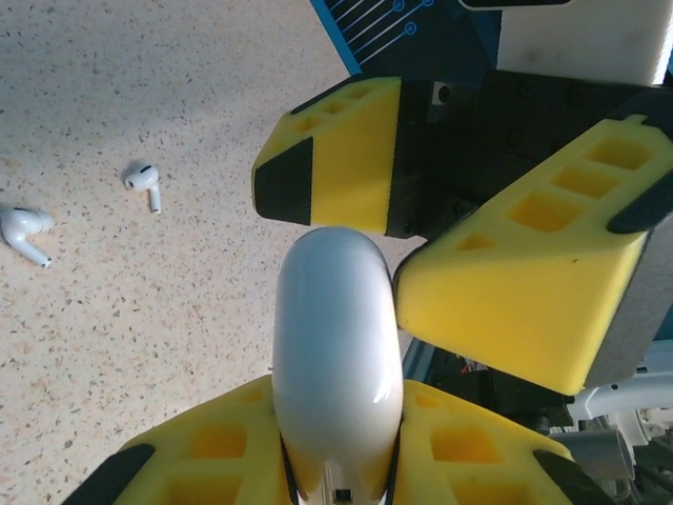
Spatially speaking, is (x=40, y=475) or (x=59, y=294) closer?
(x=40, y=475)

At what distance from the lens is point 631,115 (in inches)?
3.51

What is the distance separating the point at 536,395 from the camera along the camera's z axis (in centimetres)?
38.7

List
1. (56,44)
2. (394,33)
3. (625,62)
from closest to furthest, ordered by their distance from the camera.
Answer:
1. (625,62)
2. (56,44)
3. (394,33)

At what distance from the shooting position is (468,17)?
22.40 inches

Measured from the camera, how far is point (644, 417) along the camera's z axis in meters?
1.122

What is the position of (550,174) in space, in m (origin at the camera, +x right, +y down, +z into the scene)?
(0.043, -0.016, 0.081)

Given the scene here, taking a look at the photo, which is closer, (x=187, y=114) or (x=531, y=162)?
(x=531, y=162)

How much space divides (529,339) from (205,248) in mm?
269

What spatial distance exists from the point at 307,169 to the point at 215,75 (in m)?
0.301

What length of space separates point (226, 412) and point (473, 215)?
58mm

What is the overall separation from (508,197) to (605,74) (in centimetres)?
7.1

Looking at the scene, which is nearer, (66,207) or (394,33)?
(66,207)

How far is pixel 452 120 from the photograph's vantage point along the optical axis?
157 mm

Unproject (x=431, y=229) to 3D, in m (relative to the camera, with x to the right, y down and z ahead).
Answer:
(0.039, -0.009, 0.168)

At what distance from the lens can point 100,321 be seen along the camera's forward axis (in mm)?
234

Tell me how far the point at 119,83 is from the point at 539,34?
28.2 centimetres

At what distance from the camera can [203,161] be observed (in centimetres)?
33.2

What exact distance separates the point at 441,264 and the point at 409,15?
63.7cm

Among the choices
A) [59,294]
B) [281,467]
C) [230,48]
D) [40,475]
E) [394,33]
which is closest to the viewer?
[281,467]

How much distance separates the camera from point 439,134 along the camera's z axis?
0.157 metres

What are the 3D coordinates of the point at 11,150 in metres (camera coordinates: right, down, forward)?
(-0.181, -0.056, 0.226)

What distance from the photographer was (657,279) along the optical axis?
0.245 ft
